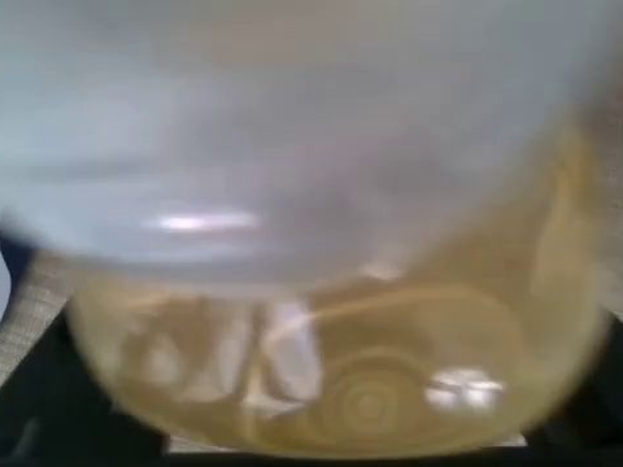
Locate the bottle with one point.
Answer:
(339, 299)

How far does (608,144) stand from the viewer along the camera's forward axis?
0.229 metres

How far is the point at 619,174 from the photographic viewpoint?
8.88 inches

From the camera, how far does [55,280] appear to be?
0.168 m

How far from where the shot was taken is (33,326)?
164 millimetres
